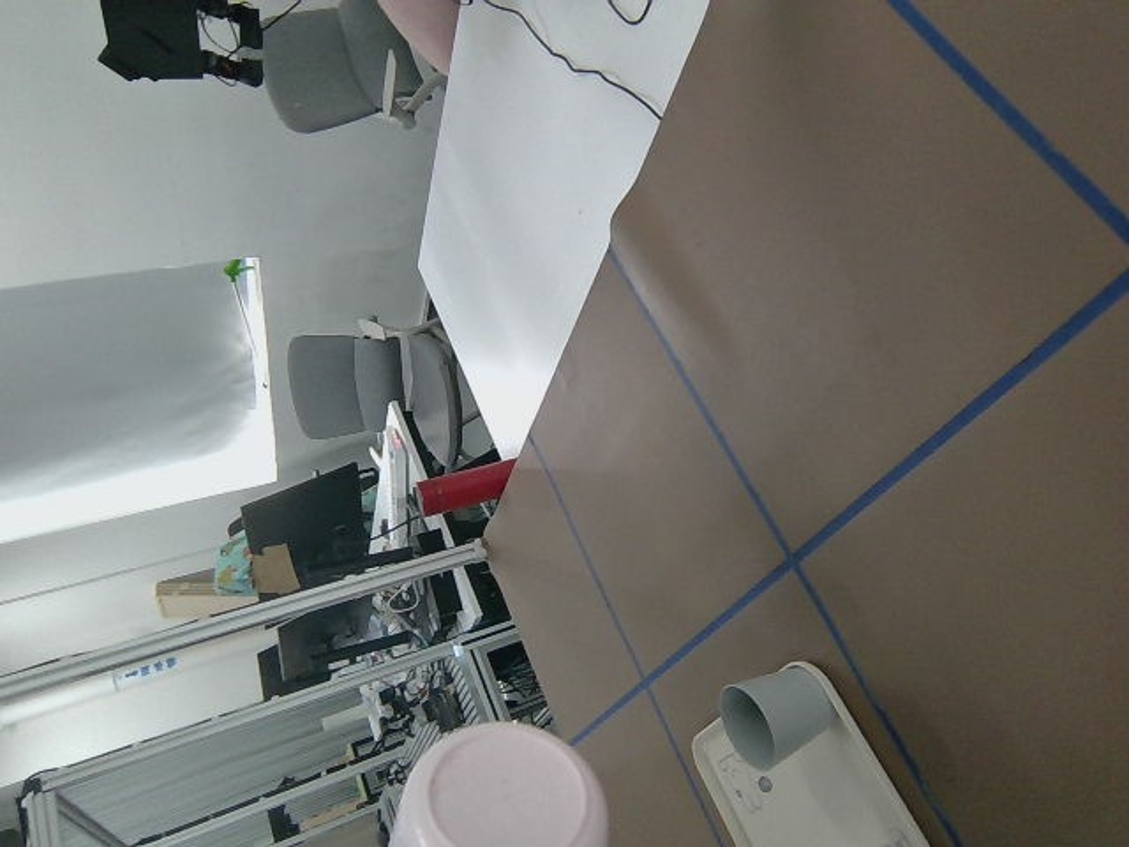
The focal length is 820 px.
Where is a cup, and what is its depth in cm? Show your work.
Position in the image: (773, 713)
Edges: (728, 737), (823, 689)
Span in the image = sqrt((823 - 728)^2 + (737 - 689)^2) = 106 px
Actual span: about 9.7 cm
Distance from the camera = focal length * actual span / span in the image = 820 * 9.7 / 106 = 75.0 cm
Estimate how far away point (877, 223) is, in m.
0.59
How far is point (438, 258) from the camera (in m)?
1.74
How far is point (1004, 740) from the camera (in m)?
0.58
